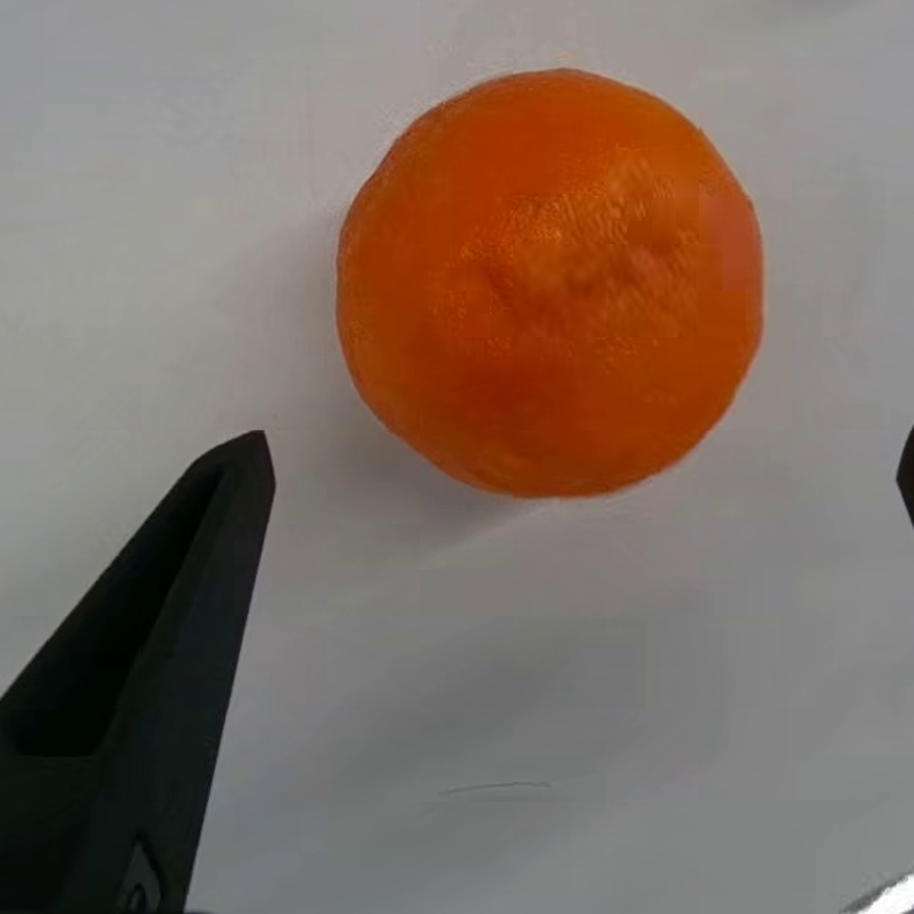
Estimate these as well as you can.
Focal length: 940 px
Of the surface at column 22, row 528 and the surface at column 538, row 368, the surface at column 22, row 528 is lower.
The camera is 0.207 meters above the table.
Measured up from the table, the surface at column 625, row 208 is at 0.072 meters.
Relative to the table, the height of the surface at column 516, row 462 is 0.062 meters.
